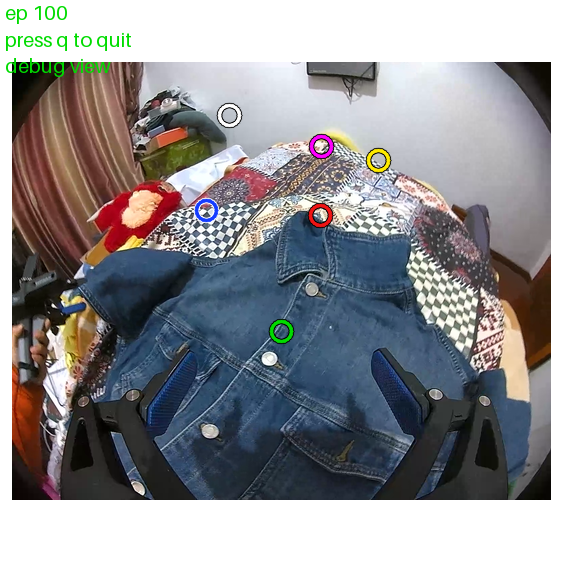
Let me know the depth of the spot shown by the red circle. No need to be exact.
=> About 33 cm
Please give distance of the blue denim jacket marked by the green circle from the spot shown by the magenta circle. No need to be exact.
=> About 61 cm
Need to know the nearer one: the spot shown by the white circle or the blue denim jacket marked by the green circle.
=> The blue denim jacket marked by the green circle
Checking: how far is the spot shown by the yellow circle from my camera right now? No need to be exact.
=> About 106 cm
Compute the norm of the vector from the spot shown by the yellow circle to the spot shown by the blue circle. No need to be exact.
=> About 123 cm
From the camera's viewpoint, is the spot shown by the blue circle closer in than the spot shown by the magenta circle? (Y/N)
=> Y
